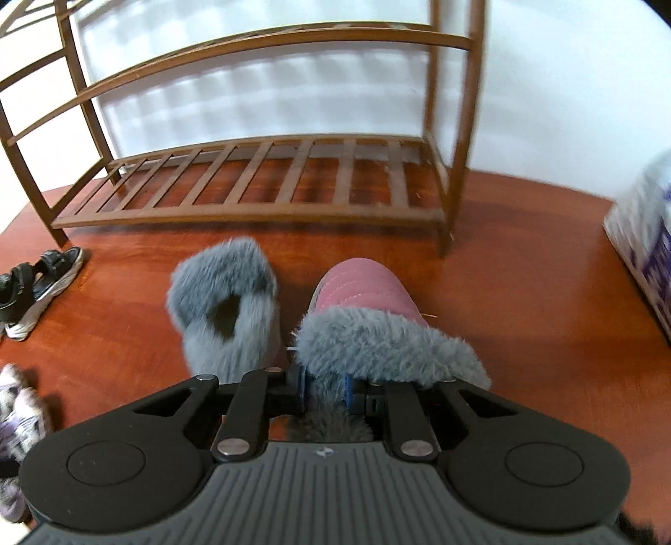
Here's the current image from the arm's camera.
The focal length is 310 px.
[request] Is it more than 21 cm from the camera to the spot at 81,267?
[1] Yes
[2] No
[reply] [1] Yes
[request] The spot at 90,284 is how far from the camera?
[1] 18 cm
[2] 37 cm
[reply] [2] 37 cm
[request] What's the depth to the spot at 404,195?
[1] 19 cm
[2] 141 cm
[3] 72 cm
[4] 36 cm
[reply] [4] 36 cm
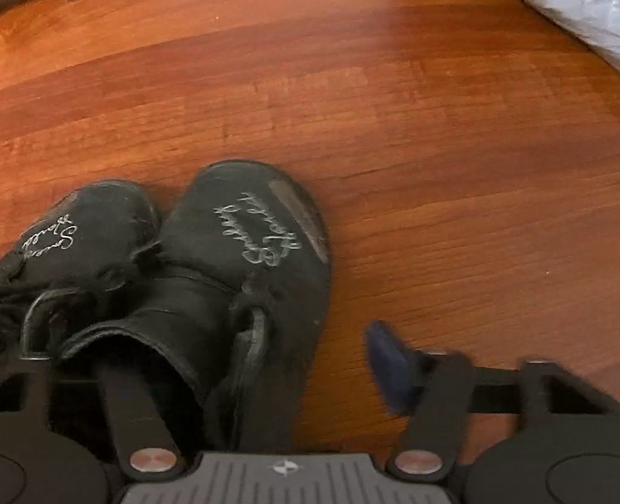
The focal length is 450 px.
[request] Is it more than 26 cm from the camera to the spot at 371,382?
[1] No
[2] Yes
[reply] [1] No
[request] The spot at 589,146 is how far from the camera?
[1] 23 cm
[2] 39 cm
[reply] [1] 23 cm
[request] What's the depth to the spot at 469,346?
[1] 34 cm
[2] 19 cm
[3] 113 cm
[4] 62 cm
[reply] [2] 19 cm
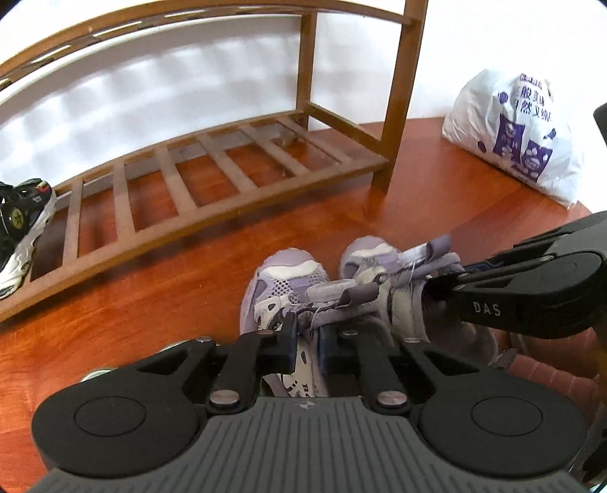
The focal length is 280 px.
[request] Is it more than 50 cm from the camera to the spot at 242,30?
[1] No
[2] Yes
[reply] [1] No
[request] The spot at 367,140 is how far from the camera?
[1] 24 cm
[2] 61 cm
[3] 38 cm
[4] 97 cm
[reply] [3] 38 cm
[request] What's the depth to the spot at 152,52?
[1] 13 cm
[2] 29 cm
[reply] [2] 29 cm
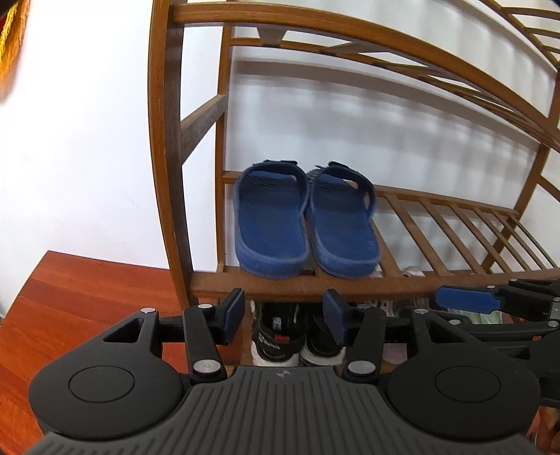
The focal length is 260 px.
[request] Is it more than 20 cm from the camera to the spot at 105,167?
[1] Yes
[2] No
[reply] [1] Yes
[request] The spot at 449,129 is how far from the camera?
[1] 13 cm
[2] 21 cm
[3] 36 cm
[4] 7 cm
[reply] [3] 36 cm
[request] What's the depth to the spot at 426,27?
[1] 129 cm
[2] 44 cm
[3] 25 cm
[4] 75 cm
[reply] [3] 25 cm
